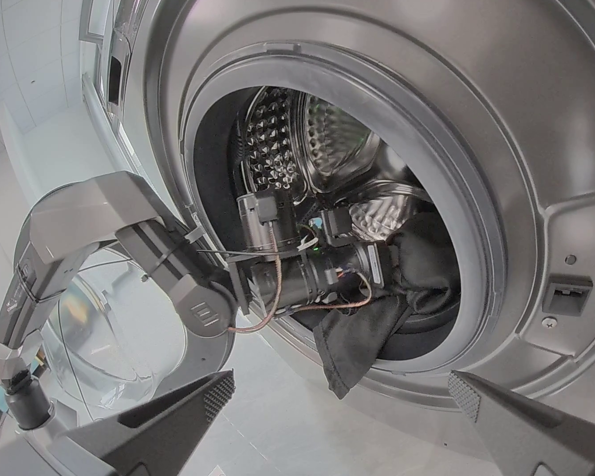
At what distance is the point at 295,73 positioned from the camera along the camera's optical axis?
0.307ft

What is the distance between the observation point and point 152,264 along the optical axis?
0.675 ft

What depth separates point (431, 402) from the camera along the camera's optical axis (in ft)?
0.627

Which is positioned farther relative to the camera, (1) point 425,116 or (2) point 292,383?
(2) point 292,383

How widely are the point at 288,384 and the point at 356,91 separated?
681 mm

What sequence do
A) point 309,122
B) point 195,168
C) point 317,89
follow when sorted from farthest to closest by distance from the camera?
point 309,122 > point 195,168 > point 317,89

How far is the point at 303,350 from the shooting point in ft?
1.217

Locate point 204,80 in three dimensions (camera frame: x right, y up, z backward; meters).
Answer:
(-0.067, 0.108, -0.139)

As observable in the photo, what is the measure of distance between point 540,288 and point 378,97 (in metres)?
0.112

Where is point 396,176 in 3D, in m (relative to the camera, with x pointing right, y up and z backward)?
(0.175, 0.113, -0.384)

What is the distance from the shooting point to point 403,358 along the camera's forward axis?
0.186 m

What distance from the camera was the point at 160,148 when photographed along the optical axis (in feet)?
0.865

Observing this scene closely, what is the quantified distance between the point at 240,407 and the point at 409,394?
555 mm

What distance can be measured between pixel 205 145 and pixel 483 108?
0.724ft

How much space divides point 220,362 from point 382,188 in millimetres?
459

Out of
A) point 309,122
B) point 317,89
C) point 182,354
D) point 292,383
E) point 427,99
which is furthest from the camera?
point 292,383

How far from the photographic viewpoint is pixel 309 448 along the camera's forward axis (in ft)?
1.293

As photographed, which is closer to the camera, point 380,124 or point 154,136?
point 380,124

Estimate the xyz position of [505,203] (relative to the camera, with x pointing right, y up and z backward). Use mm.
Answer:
(77, 15, -64)

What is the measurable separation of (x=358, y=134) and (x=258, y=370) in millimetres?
709

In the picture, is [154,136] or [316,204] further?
[316,204]

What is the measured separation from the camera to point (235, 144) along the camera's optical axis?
0.252 meters

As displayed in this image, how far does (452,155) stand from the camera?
7.0cm
